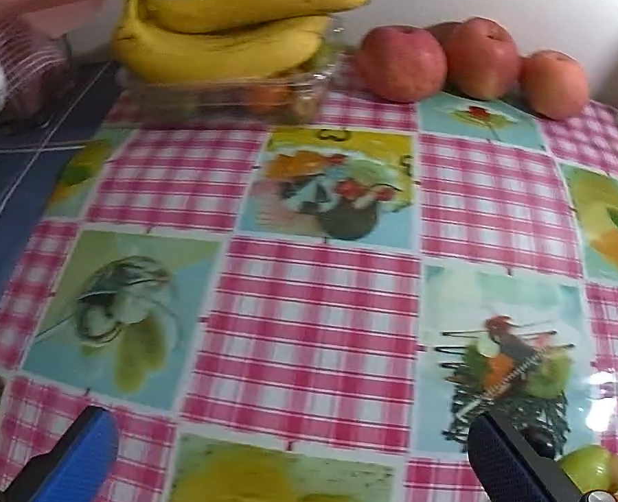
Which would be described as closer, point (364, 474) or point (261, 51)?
point (364, 474)

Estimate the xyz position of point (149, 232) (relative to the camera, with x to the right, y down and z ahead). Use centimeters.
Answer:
(-11.2, -1.4, 28.4)

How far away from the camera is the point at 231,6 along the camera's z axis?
0.308 metres

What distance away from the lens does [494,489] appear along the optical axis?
8.5 centimetres

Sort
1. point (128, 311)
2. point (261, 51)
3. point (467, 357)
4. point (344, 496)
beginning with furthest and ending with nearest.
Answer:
point (261, 51) > point (128, 311) > point (467, 357) > point (344, 496)

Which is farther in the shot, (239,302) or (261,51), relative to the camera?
(261,51)

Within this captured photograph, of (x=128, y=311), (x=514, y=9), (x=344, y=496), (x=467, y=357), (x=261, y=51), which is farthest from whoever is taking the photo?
(x=514, y=9)

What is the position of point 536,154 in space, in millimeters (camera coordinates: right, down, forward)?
(197, -87, 323)

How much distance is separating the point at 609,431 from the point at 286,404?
201 mm

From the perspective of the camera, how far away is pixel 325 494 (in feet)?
0.615

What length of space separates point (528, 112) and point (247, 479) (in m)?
0.396

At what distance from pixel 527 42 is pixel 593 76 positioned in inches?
3.64

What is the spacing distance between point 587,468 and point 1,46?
502 mm

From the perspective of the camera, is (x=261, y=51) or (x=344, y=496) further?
(x=261, y=51)

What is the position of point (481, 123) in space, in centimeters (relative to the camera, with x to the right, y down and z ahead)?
(15.6, -11.8, 34.9)

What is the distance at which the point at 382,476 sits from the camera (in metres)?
0.192

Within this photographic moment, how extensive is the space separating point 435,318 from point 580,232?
0.482 ft

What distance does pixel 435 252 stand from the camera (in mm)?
268

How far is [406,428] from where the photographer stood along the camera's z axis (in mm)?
207

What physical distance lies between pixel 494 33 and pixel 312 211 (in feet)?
0.835

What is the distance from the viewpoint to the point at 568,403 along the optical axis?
20.7 centimetres

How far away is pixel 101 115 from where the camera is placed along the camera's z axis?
0.378 meters

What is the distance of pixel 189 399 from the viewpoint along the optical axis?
21.7cm
